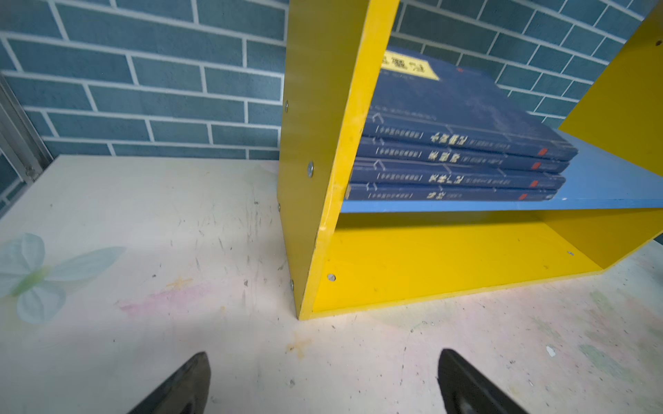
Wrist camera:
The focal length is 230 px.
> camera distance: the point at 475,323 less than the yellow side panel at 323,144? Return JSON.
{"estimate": false}
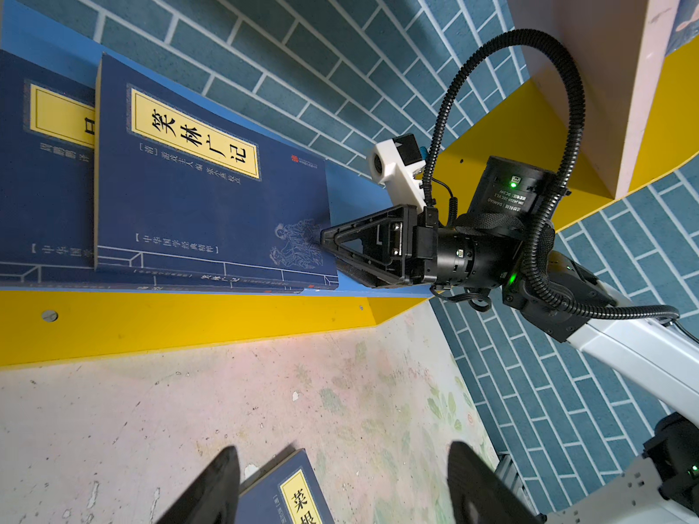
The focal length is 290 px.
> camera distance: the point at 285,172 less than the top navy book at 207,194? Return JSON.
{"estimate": false}
